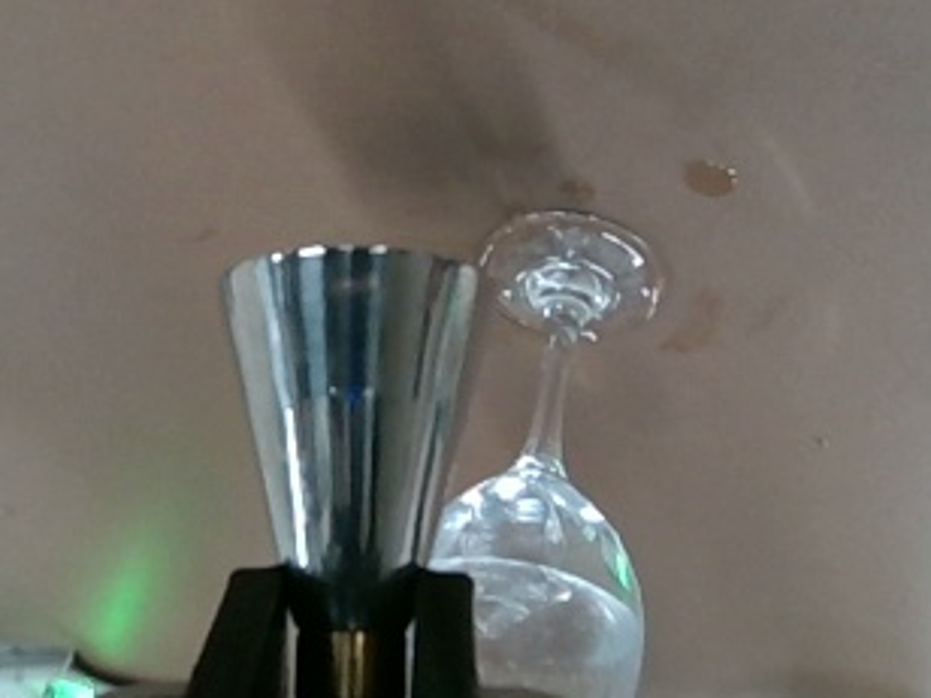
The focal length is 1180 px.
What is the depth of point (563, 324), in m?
0.457
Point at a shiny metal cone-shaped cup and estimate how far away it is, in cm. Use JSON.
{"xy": [355, 336], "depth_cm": 15.2}
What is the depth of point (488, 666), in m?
0.348
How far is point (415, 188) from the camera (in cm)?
42.2
